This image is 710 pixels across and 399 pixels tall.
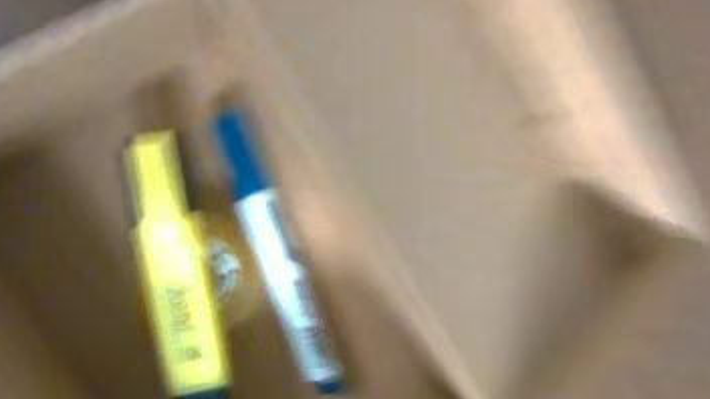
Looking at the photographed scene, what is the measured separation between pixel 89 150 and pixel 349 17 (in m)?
0.140

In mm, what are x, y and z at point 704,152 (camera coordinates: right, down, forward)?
(209, -29, 371)

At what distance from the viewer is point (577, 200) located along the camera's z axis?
0.325 metres

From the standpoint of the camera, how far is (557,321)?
0.285 metres

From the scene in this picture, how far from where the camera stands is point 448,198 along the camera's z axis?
0.871 ft

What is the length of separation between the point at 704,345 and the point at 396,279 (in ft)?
0.801

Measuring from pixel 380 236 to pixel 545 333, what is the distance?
9.4cm

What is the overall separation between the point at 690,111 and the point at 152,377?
0.328m

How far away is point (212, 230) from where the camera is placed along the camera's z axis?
12.80 inches

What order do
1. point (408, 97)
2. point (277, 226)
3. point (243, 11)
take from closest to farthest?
point (243, 11)
point (408, 97)
point (277, 226)

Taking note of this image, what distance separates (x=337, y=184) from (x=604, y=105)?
14.1 cm

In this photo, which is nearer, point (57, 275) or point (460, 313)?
point (460, 313)

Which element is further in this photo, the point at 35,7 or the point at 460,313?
the point at 35,7

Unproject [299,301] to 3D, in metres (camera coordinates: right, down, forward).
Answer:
(-0.027, 0.051, 0.329)

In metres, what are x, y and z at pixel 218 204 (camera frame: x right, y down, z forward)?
(-0.064, 0.003, 0.326)

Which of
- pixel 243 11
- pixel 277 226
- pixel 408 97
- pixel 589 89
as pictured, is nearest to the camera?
pixel 243 11

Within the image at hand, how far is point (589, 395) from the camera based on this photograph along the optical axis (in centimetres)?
35.4

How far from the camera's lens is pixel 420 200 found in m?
0.255

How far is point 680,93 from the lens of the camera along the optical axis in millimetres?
370

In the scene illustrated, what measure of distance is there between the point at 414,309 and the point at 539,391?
0.235 feet

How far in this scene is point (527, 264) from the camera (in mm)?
284

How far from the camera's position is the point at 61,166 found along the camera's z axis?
31.6cm

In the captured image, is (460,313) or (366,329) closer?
(460,313)
